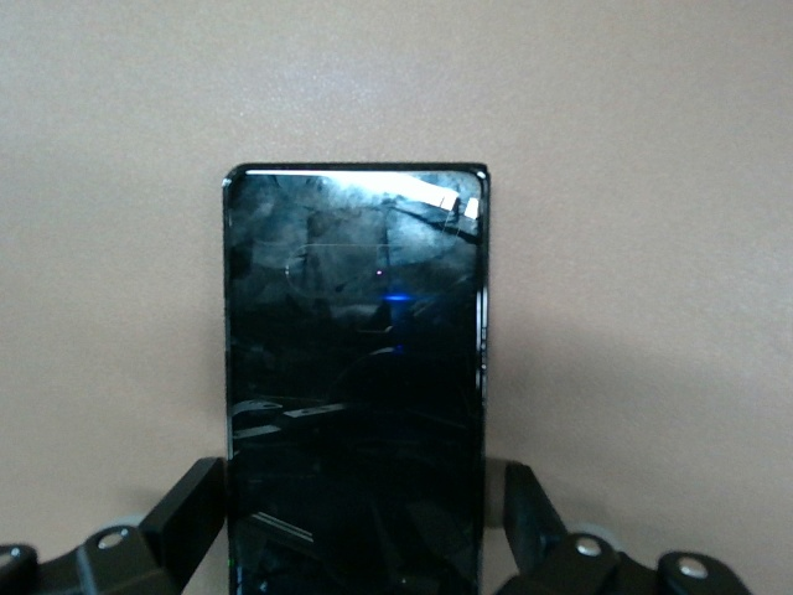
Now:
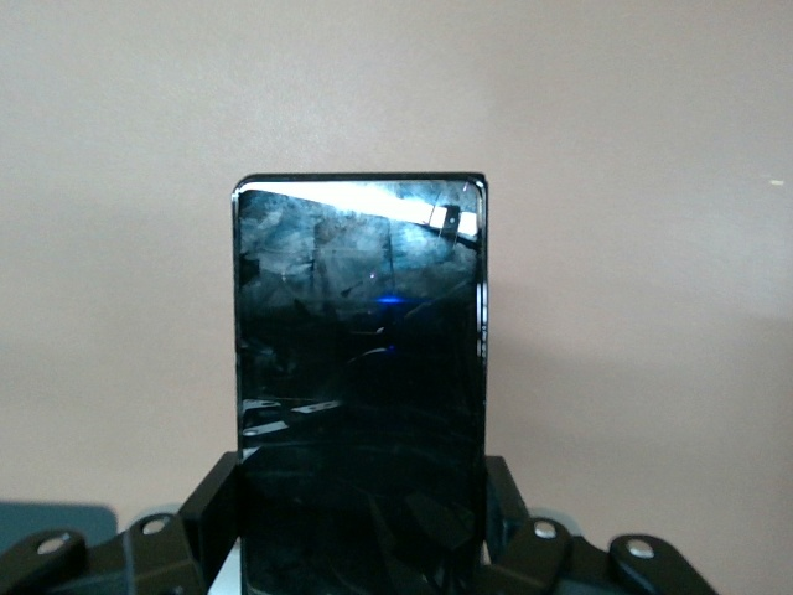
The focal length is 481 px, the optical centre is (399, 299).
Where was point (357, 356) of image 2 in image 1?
moved
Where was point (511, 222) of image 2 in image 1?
[729, 219]
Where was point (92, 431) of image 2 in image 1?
out of view
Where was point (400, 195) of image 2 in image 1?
moved
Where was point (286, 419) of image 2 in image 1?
moved
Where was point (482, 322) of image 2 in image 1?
moved
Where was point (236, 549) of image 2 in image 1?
moved
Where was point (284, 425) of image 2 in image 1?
moved
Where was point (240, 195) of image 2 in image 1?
moved
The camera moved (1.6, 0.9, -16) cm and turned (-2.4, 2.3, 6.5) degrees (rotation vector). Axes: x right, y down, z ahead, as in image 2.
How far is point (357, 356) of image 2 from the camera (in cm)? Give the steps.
In image 1: it moved, so can't triangulate
Depth by eye ≈ 13.6 cm
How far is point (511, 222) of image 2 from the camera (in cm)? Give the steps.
In image 1: (729, 219)
Lens distortion: small
Corrected for the turn = (729, 219) rotated by (2.4, -2.3, -6.5) degrees = (692, 165)
Shift in x = 692 - 511 = 181 px
Pixels from centre = 692 - 399 = 293 px
Depth = (focal length × move right - pixels from centre × move ahead) / shift = (481 × 1.6 - 293 × (-16)) / 181 = (769.6 - (-4688)) / 181 = 5457.6 / 181 = 30.2 cm
